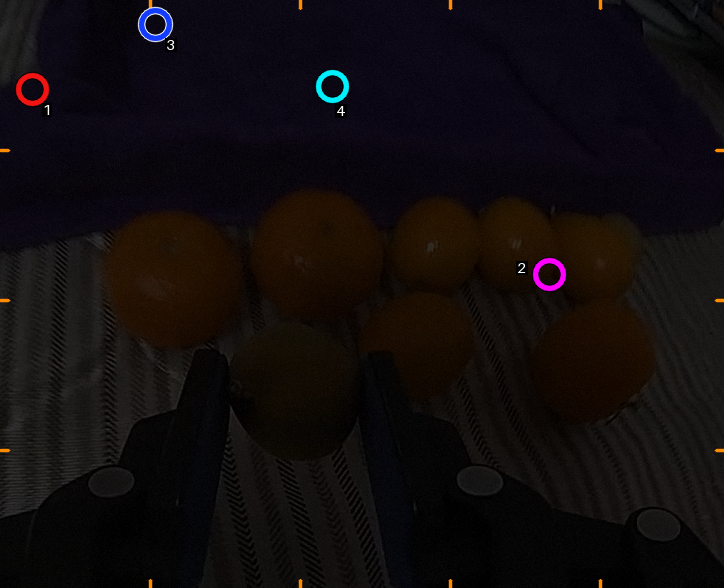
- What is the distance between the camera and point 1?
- Roughly 0.159 metres
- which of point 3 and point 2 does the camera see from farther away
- Point 3
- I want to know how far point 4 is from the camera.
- Roughly 0.259 metres
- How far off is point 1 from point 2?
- Roughly 0.191 metres
